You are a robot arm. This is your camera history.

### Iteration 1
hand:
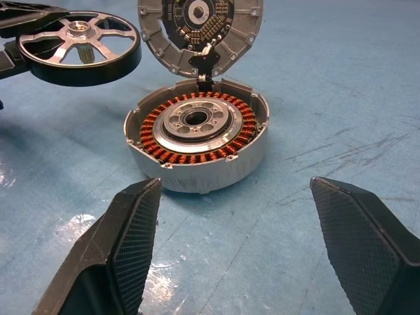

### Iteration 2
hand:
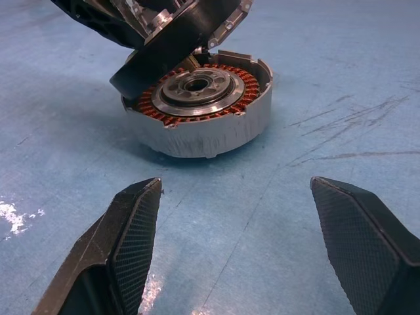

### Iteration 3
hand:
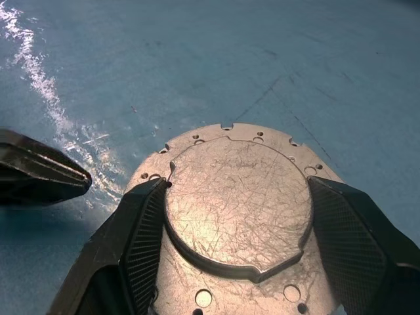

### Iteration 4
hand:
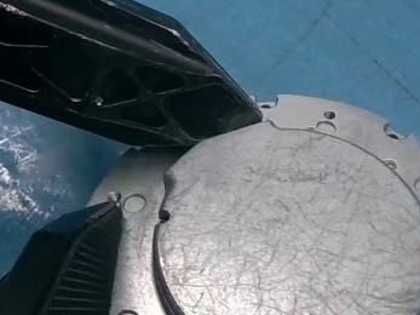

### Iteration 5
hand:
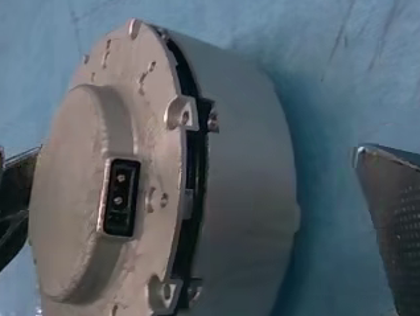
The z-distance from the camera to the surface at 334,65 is 13.8 cm.
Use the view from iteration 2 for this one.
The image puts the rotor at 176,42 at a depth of 12.0 cm.
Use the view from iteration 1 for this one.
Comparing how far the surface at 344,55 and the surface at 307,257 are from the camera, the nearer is the surface at 307,257.
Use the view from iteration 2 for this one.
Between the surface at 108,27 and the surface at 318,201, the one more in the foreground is the surface at 318,201.
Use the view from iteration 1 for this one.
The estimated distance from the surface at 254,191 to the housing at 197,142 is 4.9 cm.
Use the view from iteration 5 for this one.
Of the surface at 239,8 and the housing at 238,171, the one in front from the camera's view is the housing at 238,171.
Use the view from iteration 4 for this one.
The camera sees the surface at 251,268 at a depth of 8.8 cm.
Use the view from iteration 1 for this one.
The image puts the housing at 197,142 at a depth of 16.3 cm.
